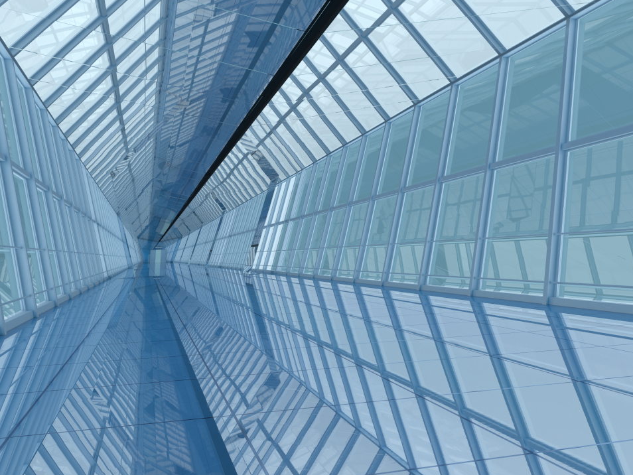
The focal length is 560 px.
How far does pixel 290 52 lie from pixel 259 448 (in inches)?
258

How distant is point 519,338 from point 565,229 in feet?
138

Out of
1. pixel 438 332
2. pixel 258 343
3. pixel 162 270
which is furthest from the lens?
pixel 162 270

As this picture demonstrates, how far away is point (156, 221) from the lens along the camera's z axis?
50.7 m

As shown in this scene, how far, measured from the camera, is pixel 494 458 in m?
2.46

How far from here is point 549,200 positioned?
43.6m

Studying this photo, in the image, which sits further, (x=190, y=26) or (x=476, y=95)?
(x=476, y=95)

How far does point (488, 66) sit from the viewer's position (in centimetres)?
1146

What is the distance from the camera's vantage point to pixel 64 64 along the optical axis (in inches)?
399

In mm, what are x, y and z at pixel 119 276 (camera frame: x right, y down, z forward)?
(-8097, 1511, 24496)

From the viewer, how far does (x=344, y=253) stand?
34.0 m

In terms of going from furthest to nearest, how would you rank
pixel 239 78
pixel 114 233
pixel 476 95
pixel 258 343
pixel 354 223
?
1. pixel 476 95
2. pixel 354 223
3. pixel 114 233
4. pixel 239 78
5. pixel 258 343

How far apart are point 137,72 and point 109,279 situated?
15.0 meters

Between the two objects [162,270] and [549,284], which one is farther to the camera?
[162,270]

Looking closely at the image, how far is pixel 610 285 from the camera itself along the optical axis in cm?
745

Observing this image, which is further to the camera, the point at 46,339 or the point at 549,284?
the point at 549,284

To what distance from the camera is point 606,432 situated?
9.01 ft

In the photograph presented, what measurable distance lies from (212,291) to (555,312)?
26.7 ft

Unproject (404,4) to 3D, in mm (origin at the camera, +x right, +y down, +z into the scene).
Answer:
(1124, -2848, 6610)

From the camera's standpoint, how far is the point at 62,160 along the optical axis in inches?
631

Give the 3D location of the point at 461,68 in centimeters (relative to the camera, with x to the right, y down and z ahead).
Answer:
(306, -342, 1136)

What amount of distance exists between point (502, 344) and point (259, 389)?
92.3 inches

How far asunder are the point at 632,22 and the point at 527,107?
15.5 m
